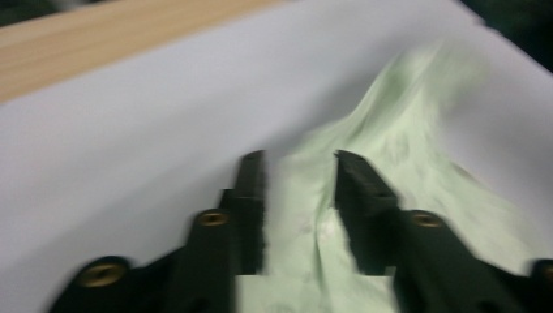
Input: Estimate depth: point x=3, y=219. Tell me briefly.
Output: That's 17.6 cm.
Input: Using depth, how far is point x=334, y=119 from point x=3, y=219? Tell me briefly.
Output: My estimate is 26.5 cm.
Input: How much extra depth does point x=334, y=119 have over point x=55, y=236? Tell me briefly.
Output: Looks like 10.5 cm.
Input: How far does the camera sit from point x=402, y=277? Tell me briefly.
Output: Roughly 6.3 cm from the viewpoint.
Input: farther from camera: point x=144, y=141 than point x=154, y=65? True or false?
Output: false
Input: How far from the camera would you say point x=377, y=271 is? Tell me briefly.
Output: I'd say 7.4 cm.
